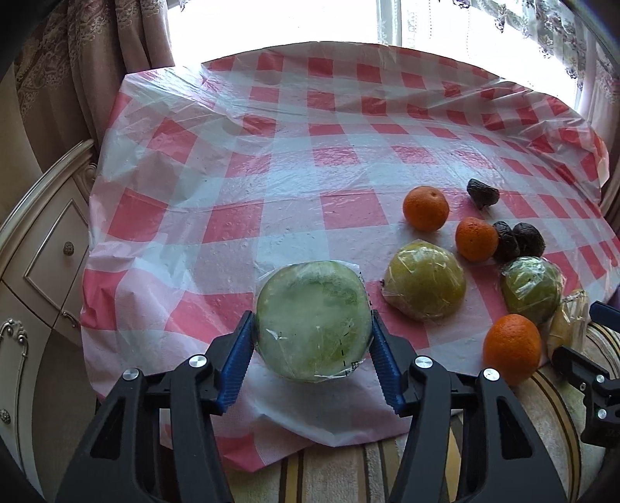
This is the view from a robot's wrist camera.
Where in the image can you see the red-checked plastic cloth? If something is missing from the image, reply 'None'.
(271, 186)
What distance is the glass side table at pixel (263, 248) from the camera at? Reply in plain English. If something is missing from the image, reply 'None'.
None
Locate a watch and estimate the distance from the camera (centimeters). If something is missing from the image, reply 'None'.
None
